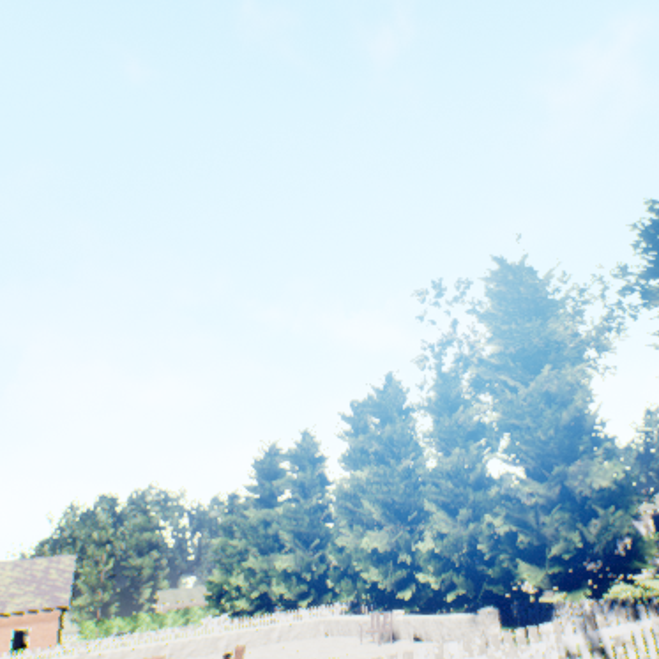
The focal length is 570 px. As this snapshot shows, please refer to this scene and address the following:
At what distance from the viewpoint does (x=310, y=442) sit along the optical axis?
39.2 meters

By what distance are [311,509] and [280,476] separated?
1038 cm

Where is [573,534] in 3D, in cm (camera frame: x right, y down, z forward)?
(786, 657, 1746)

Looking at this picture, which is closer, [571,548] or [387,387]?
[571,548]

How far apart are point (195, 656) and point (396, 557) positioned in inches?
402

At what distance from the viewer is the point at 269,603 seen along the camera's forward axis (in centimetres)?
4379

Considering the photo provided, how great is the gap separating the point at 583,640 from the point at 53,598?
5458cm

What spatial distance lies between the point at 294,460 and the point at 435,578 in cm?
1762

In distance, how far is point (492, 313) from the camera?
21583 mm

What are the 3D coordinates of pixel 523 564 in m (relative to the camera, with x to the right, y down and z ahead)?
(6.39, 7.65, 17.98)

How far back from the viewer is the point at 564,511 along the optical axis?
17889mm

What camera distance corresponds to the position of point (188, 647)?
27.6 m

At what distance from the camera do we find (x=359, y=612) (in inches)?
1329

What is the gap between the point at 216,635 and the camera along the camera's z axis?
92.3ft

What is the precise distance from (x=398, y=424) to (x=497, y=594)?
9.32 metres

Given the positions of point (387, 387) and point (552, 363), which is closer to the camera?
point (552, 363)

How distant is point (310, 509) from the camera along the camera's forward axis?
3758cm

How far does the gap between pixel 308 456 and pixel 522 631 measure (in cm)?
3298

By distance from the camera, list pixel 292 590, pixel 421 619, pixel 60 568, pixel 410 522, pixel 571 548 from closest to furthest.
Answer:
pixel 571 548
pixel 421 619
pixel 410 522
pixel 292 590
pixel 60 568

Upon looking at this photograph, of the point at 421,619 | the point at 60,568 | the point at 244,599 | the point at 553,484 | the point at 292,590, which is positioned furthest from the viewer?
the point at 60,568

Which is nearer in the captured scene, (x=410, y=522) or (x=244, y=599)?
(x=410, y=522)

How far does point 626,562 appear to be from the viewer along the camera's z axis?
16815 millimetres

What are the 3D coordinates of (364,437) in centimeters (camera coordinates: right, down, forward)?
(208, 576, 3028)
